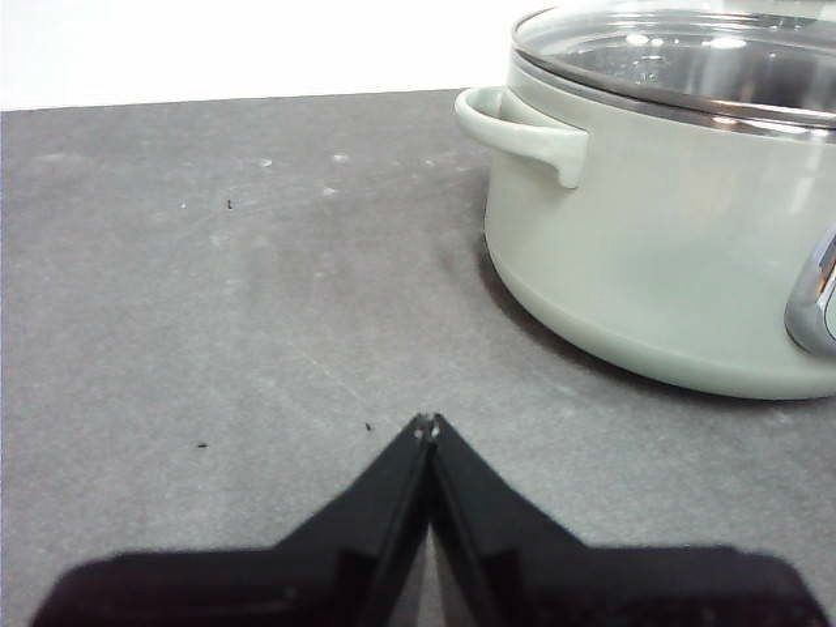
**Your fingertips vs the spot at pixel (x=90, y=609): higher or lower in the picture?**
higher

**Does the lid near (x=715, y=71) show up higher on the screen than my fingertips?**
yes

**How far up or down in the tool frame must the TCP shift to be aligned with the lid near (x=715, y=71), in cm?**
up: 8.3 cm

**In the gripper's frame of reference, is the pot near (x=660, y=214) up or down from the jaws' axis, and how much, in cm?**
up: 2.7 cm

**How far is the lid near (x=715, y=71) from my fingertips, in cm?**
34.0 cm

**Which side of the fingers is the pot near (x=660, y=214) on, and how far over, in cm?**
right: 9.0 cm

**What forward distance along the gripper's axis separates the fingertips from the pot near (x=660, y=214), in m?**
0.114 m

